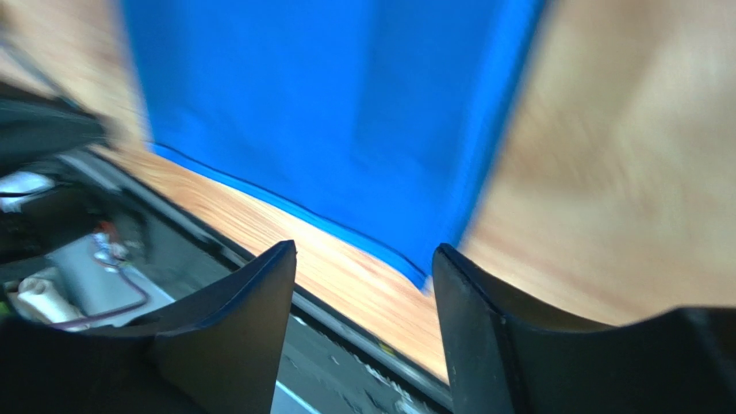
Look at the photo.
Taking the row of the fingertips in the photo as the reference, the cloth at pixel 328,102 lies above it.
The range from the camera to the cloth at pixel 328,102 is 20.1 centimeters.
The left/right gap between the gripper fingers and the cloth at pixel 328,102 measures 1.8 centimeters to the left.
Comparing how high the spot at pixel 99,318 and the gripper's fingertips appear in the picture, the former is lower.
